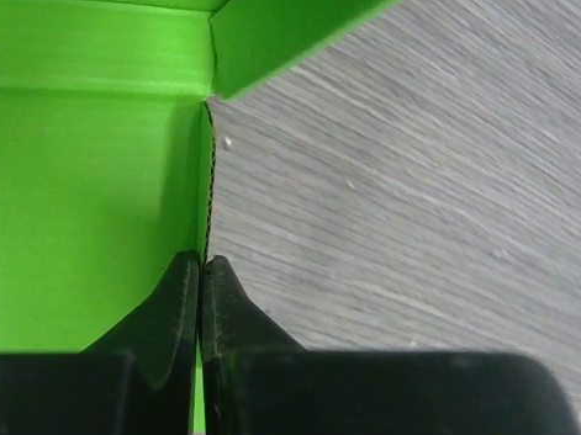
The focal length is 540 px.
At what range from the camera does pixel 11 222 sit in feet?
0.415

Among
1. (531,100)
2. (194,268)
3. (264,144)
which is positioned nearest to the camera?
(194,268)

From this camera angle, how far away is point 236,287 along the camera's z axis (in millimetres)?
116

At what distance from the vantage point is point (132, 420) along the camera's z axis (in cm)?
3.8

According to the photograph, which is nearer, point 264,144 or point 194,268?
point 194,268

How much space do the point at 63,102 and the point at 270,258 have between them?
0.077m

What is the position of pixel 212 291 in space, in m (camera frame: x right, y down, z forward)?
(-0.016, 0.015, 0.111)

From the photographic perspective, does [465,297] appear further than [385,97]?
Yes

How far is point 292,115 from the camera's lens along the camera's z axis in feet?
0.527

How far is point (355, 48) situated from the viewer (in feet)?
0.545

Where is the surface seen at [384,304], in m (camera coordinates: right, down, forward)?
(0.031, 0.030, 0.192)

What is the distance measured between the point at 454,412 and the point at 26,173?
12.1 cm

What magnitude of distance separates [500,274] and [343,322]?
6.9 centimetres

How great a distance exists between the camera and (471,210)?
7.95 inches

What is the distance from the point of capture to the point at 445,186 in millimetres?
194

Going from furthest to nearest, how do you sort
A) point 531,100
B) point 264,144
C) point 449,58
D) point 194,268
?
point 531,100 → point 449,58 → point 264,144 → point 194,268

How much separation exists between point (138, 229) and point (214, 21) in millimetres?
59

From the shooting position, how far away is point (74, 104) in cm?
12.8

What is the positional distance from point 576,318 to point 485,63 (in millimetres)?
119

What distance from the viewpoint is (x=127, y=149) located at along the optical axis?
137 mm

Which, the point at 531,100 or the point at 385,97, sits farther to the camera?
the point at 531,100

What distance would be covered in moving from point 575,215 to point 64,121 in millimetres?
197

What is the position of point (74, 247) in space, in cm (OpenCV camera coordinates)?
(-5.7, 0.8, 13.5)
